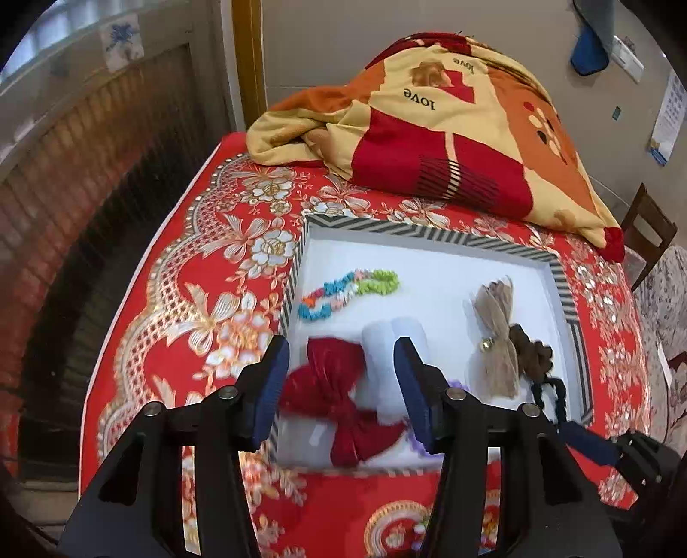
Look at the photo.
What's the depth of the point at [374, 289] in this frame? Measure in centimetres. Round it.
~25cm
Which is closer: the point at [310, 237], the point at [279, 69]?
the point at [310, 237]
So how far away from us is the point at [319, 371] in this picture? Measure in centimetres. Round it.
~19cm
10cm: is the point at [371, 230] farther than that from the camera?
yes
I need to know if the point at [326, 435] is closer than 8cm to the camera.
no
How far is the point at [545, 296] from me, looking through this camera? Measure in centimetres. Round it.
~27cm
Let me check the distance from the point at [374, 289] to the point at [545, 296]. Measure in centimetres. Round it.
~24cm
